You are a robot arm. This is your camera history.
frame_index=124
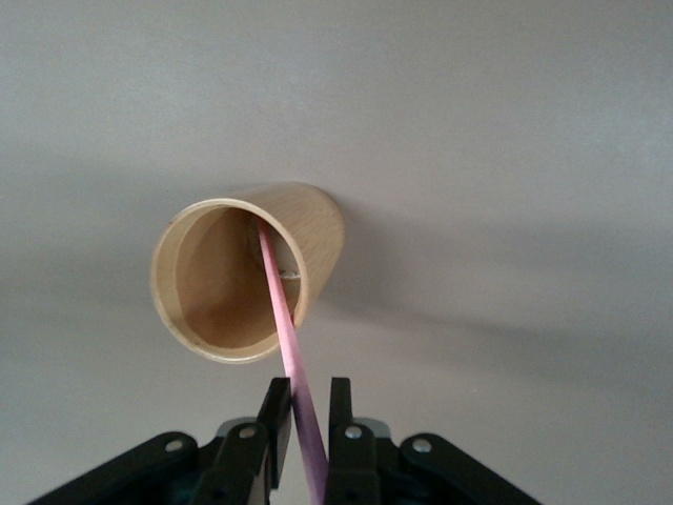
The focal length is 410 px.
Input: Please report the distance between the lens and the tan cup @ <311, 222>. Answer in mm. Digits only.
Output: 226
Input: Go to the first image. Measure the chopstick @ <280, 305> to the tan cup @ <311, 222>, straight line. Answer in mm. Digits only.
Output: 53
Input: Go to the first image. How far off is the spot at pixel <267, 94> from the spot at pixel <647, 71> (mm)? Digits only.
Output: 248
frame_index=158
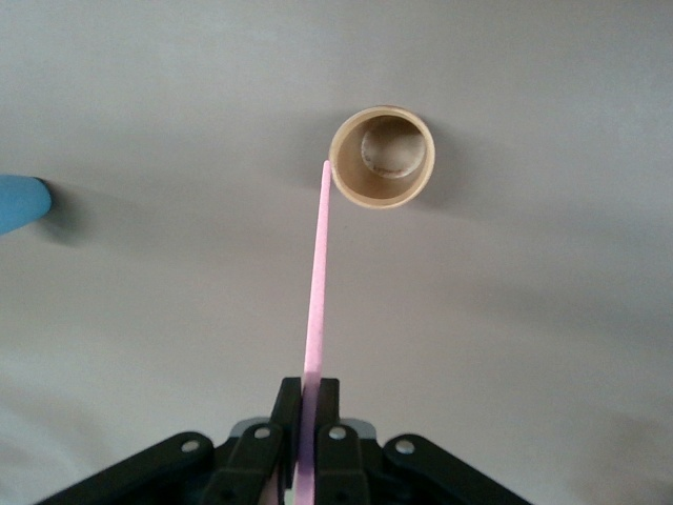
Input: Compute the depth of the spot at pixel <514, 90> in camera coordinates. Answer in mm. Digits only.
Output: 394
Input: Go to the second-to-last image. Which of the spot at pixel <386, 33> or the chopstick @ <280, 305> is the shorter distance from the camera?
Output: chopstick @ <280, 305>
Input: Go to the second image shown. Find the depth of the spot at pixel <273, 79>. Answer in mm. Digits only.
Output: 436
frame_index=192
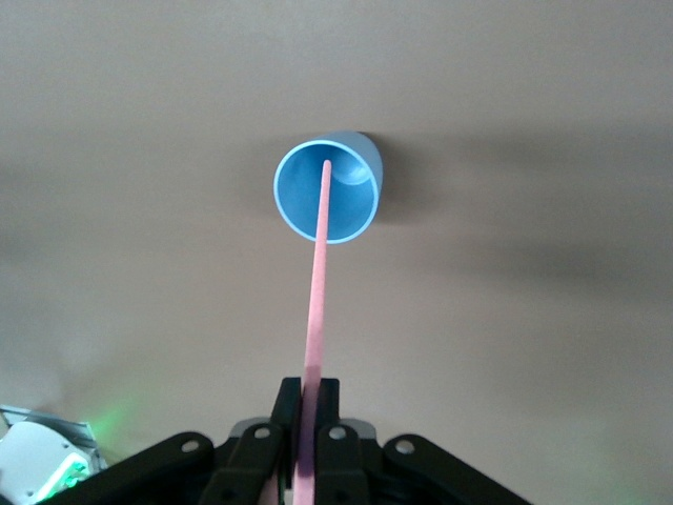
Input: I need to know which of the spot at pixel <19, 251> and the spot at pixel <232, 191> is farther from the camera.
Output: spot at pixel <19, 251>
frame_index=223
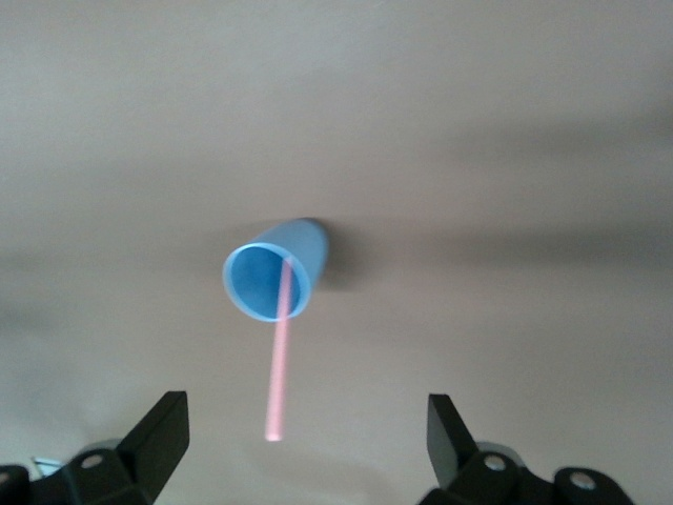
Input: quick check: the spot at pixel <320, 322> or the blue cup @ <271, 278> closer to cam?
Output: blue cup @ <271, 278>
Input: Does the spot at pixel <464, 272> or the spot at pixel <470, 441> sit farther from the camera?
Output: spot at pixel <464, 272>
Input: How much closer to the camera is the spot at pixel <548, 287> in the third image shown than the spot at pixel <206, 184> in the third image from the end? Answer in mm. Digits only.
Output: 89
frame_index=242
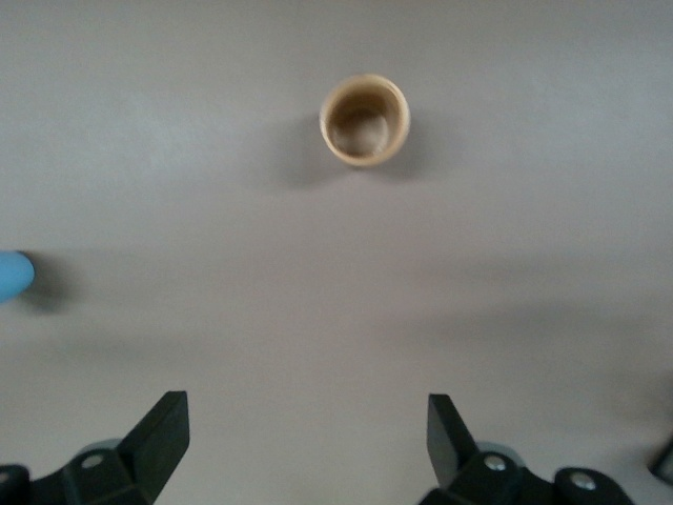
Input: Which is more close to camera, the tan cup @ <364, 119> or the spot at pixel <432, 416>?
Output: spot at pixel <432, 416>
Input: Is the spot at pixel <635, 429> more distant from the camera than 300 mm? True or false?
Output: true
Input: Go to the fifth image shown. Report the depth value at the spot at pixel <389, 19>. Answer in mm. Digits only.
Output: 477
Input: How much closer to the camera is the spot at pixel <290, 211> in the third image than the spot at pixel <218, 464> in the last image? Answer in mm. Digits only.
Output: 261
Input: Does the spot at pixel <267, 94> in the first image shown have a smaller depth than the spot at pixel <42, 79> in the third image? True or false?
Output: true
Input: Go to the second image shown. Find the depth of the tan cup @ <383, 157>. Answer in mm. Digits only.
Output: 435
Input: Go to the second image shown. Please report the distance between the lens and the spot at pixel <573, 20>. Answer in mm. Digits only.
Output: 366
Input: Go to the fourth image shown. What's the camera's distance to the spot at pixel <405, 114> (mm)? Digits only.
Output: 376
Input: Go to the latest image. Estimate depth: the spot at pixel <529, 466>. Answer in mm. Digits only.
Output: 576
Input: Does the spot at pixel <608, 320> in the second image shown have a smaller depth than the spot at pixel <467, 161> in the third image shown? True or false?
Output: false
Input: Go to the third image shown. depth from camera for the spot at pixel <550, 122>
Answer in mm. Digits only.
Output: 338
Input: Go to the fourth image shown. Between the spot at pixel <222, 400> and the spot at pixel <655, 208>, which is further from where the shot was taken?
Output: spot at pixel <222, 400>
